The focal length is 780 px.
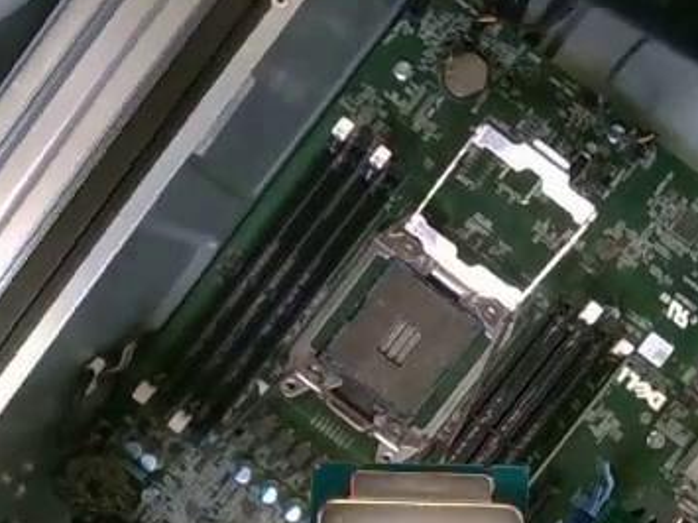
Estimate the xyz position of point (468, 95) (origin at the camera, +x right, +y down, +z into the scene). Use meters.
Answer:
(0.054, -0.074, 0.357)

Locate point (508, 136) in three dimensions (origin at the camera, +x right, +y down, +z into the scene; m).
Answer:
(0.066, -0.051, 0.328)

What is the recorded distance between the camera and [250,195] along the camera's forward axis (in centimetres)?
35.1

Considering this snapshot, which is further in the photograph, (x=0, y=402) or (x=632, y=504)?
(x=632, y=504)

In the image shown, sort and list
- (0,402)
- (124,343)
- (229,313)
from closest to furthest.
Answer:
1. (0,402)
2. (124,343)
3. (229,313)

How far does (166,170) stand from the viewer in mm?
214

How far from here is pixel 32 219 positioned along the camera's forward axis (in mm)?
389

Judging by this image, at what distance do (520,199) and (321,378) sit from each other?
12.2 cm

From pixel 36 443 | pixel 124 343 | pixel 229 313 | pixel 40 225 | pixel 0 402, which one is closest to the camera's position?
pixel 0 402

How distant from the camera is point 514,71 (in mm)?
364

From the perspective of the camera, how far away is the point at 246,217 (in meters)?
0.36

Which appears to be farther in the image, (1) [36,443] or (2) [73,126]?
(2) [73,126]

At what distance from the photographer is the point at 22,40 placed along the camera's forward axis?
0.39m

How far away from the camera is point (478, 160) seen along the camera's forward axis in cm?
36.1

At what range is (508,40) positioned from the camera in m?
0.36

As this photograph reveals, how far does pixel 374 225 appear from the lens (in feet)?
1.18

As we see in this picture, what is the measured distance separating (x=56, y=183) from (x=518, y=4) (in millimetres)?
240

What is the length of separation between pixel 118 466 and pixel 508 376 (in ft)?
0.61

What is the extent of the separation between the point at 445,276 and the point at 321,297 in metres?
0.06

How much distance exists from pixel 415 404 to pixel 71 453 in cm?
16.2

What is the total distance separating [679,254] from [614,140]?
60mm

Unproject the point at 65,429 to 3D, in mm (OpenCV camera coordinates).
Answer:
(-120, 72, 326)

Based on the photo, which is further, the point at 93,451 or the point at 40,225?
the point at 40,225
